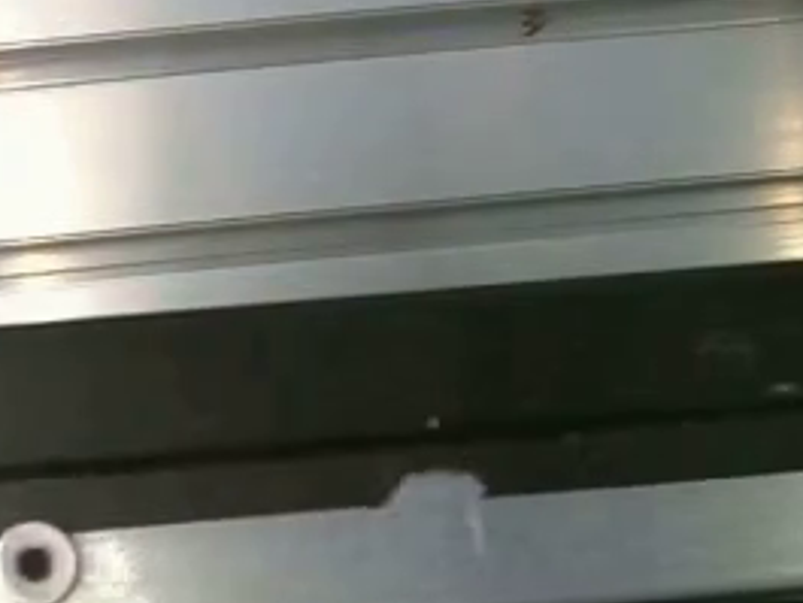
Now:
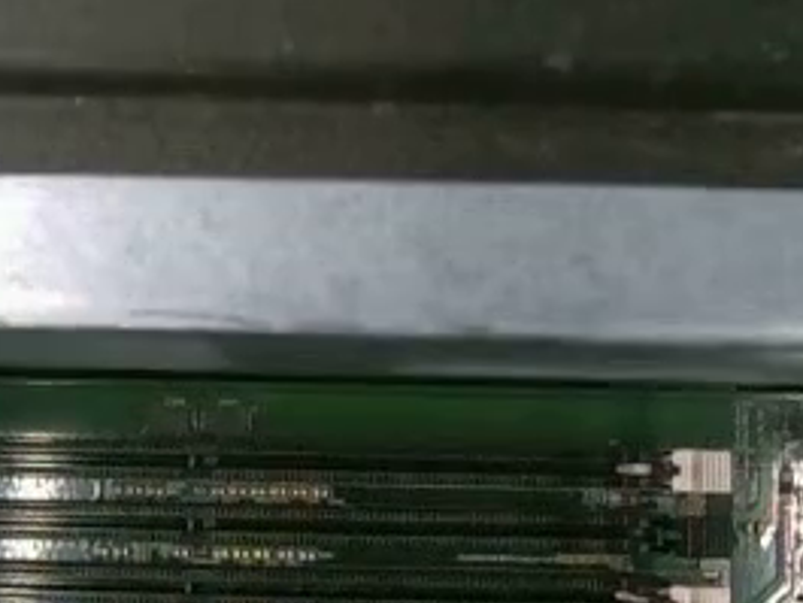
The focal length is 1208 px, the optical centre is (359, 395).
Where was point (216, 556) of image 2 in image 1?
hidden
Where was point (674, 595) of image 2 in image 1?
out of view
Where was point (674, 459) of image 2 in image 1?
out of view
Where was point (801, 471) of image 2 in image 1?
out of view
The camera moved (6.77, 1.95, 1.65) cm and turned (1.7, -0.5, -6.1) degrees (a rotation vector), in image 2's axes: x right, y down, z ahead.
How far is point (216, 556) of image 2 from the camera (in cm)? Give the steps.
Same point in image 1: hidden, so can't triangulate
Depth by eye ~ 19.6 cm
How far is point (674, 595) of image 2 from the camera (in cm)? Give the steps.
Same point in image 1: out of view, so can't triangulate
Depth by eye ~ 18.2 cm
